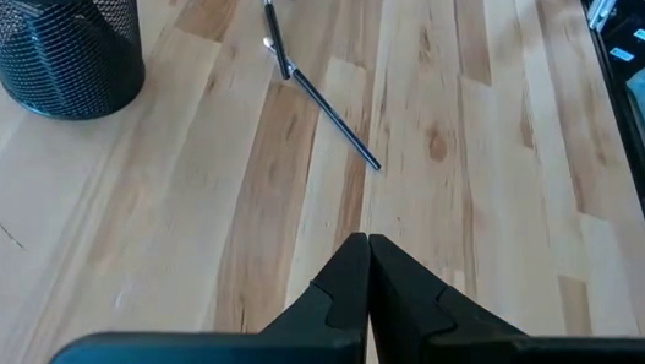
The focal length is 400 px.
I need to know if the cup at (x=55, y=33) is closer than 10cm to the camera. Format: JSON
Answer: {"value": false}
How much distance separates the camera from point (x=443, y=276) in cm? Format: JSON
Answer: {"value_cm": 28.6}
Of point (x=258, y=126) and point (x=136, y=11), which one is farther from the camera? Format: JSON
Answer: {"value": "point (x=258, y=126)"}
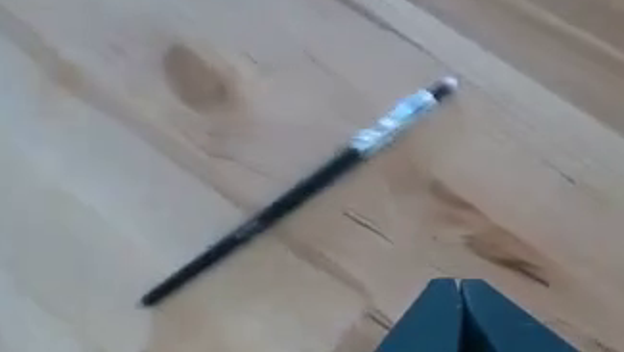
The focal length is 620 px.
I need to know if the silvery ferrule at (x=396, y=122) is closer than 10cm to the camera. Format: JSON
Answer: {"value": false}
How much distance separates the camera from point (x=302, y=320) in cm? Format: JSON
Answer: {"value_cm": 22.3}
